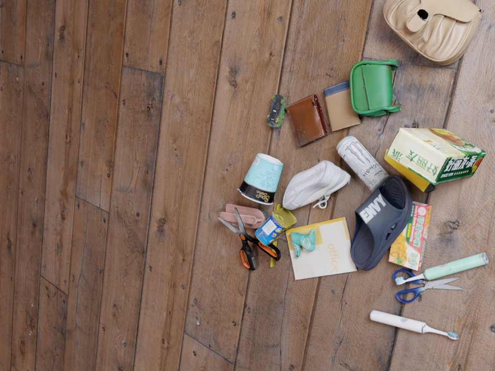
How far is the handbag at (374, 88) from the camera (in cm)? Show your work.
Edge pixels: (374, 60), (374, 117)
Actual size across the line of sight ≈ 13.5 cm
Size in the image = 117 - 60 = 57 px
Focal length ≈ 470 px
Distance = focal length · actual size / size in the image = 470 · 13.5 / 57 = 111.3 cm
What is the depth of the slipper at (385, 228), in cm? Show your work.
Edge pixels: (405, 184), (351, 257)
Actual size across the line of sight ≈ 21.6 cm
Size in the image = √((405 - 351)² + (257 - 184)²) = 91 px
Distance = focal length · actual size / size in the image = 470 · 21.6 / 91 = 111.6 cm
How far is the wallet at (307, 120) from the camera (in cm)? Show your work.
Edge pixels: (300, 99), (314, 141)
Actual size across the line of sight ≈ 11.8 cm
Size in the image = √((314 - 300)² + (141 - 99)²) = 44 px
Distance = focal length · actual size / size in the image = 470 · 11.8 / 44 = 126.0 cm
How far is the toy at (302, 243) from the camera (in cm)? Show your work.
Edge pixels: (293, 231), (297, 257)
Actual size across the line of sight ≈ 7.1 cm
Size in the image = √((297 - 293)² + (257 - 231)²) = 26 px
Distance = focal length · actual size / size in the image = 470 · 7.1 / 26 = 128.3 cm
